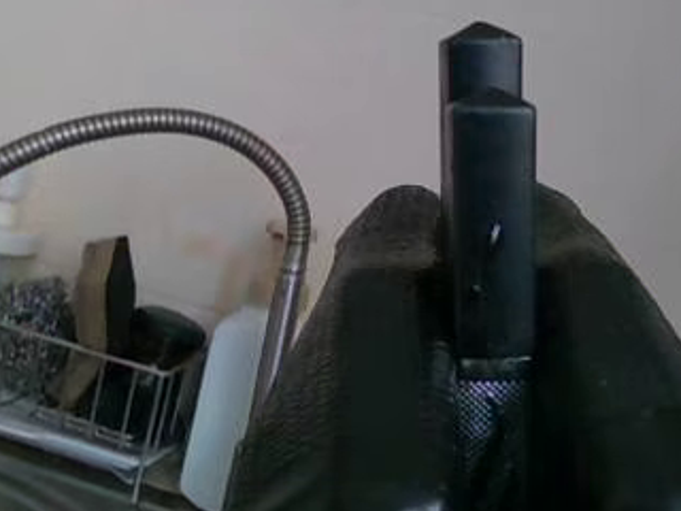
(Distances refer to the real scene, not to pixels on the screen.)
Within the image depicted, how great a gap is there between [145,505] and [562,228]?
1.752 feet

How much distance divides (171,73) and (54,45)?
0.10m

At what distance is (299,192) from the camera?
1.600ft

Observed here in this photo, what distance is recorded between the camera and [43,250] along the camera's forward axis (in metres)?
0.64

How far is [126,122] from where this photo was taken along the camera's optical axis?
460 mm

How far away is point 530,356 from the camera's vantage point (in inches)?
2.68

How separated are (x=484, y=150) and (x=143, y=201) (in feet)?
1.94

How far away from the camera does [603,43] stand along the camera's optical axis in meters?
0.57

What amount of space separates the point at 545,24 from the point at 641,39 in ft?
0.21

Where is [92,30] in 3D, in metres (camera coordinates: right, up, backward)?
(-0.186, 0.170, -0.645)

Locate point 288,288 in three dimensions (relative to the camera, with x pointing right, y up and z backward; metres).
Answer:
(-0.029, -0.017, -0.497)

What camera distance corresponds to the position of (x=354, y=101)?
0.60m

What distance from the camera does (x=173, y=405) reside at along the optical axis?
23.06 inches

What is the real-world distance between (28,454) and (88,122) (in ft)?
0.82

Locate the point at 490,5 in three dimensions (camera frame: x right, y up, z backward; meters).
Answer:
(0.106, 0.176, -0.586)

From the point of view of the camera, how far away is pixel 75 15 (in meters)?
0.65

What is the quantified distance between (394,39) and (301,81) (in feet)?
0.24

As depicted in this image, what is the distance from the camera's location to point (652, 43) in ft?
1.85
